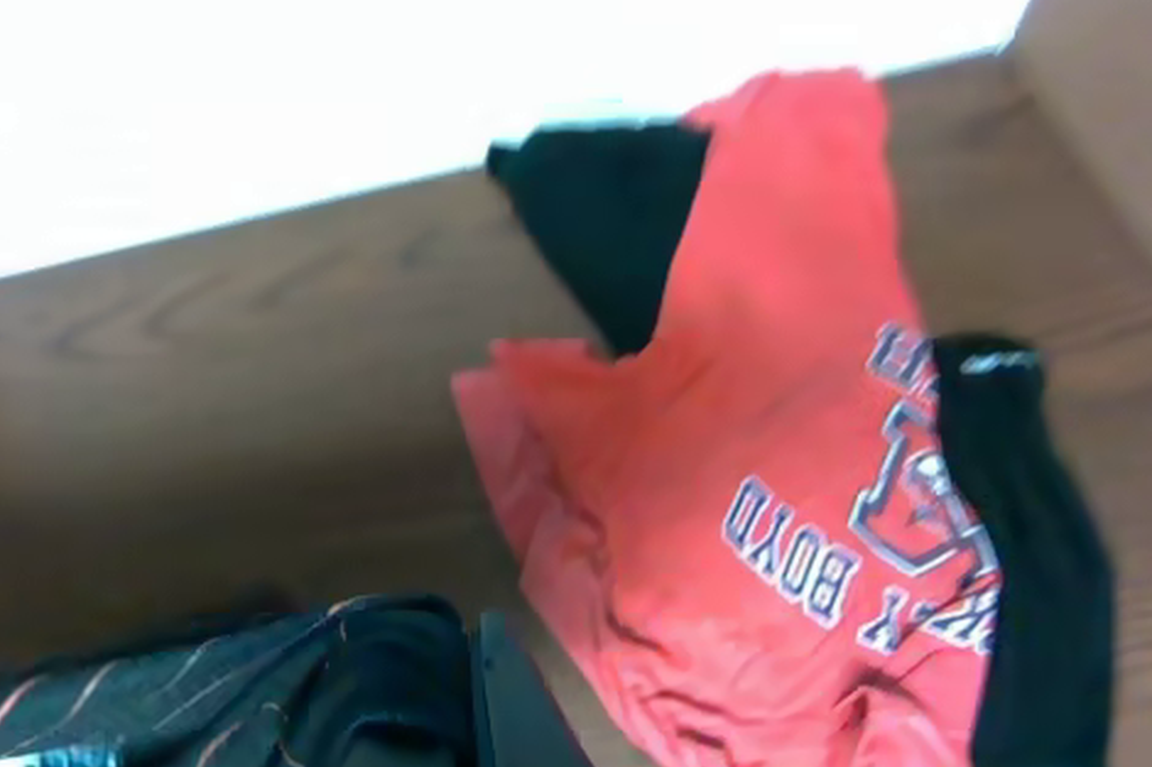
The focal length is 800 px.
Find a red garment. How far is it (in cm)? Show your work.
Location: (746, 532)
Edge pixels: (505, 535), (931, 431)
Size in the image = sqrt((931 - 505)^2 + (535 - 431)^2) = 439 px
Real size ≈ 29.3 cm
Distance from the camera = focal length * real size / size in the image = 800 * 29.3 / 439 = 53.4 cm
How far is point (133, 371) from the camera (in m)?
0.696
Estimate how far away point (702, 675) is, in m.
0.489
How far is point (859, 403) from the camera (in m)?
0.540
